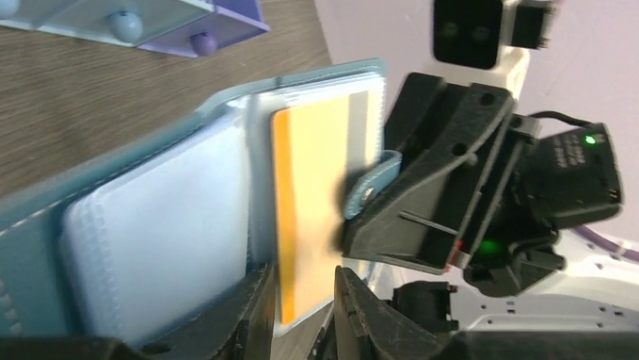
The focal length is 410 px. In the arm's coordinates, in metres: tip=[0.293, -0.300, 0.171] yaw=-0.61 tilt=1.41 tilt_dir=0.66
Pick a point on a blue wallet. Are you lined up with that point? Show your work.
Blue wallet: pixel (72, 255)
Spot straight below the gripper: (296, 270)
Offset right in the image ≈ -0.079 m
Offset up in the image ≈ -0.013 m (measured parallel to the ground, though from here the point appears above the landing spot)
Image right, in the arm's axes = (cos(yaw), sin(yaw)) = (cos(-0.61), sin(-0.61)) = (0.820, -0.573)
Image up, in the arm's axes = (-sin(yaw), cos(yaw)) = (0.573, 0.820)
Move = offset right · image right + offset up · image up = -0.079 · (0.820, -0.573) + (-0.013) · (0.573, 0.820) = (-0.072, 0.035) m
Goal = tip + move = (0.293, -0.300) + (-0.072, 0.035) = (0.221, -0.265) m
Distance to move = √((-0.072)² + 0.035²) = 0.080 m
Lined up (within 0.02 m)? 0.080 ≥ 0.02, so no
